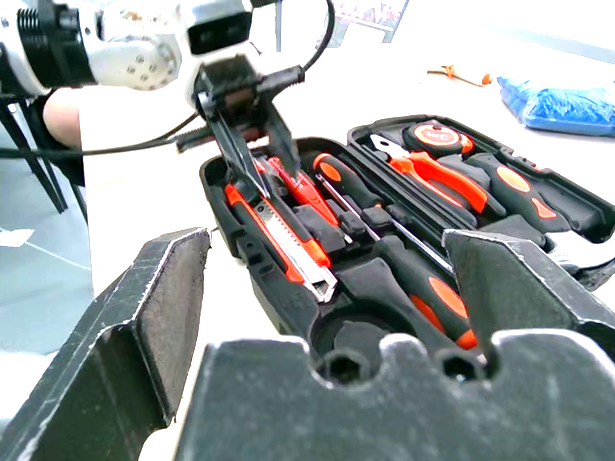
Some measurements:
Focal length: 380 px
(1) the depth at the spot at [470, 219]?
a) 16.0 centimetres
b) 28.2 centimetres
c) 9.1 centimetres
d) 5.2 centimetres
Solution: b
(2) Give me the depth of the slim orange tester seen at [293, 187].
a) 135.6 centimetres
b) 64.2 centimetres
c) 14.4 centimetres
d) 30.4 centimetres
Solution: d
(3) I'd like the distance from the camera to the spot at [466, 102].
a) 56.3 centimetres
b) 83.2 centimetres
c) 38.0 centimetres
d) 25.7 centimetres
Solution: a
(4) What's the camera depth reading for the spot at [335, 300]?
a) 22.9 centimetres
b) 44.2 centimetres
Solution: a
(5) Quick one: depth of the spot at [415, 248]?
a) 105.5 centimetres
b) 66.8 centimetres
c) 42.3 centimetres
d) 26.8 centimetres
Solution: d
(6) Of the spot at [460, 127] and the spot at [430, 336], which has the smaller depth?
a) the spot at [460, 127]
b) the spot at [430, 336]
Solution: b
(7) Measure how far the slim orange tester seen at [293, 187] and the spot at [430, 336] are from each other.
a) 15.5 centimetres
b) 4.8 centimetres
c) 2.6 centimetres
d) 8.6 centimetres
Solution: a
